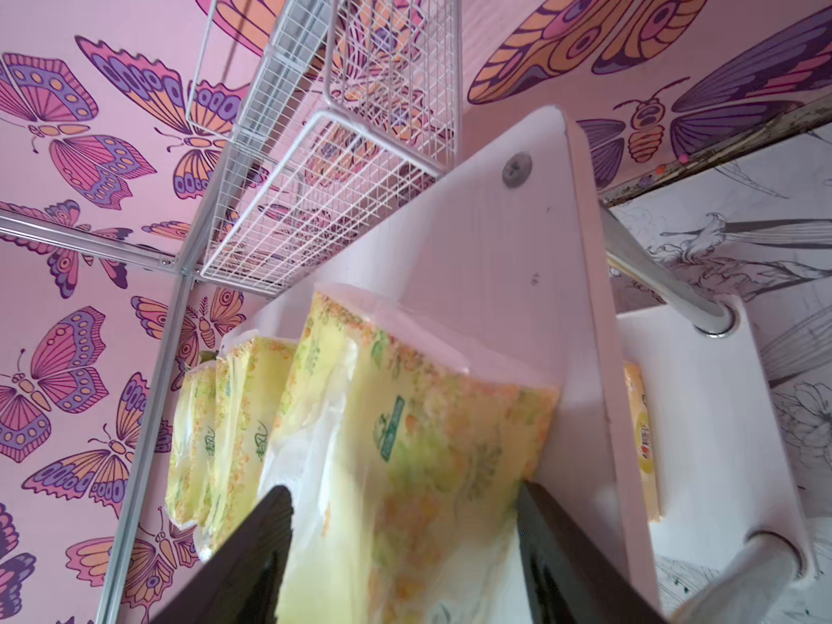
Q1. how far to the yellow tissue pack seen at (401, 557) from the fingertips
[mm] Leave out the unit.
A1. 11

